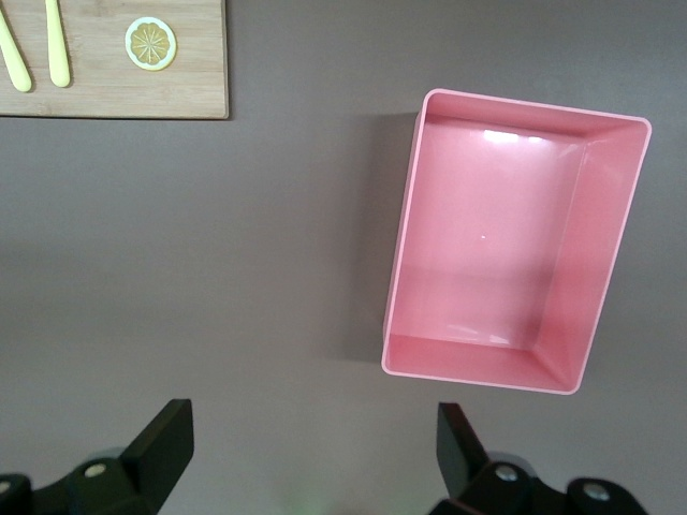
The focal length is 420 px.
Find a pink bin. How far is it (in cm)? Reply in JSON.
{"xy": [521, 187], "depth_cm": 54.0}
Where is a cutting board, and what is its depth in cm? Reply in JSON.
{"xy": [108, 88], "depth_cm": 50.3}
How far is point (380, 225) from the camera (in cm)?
55.5
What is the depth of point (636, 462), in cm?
63.4
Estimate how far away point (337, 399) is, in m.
0.614
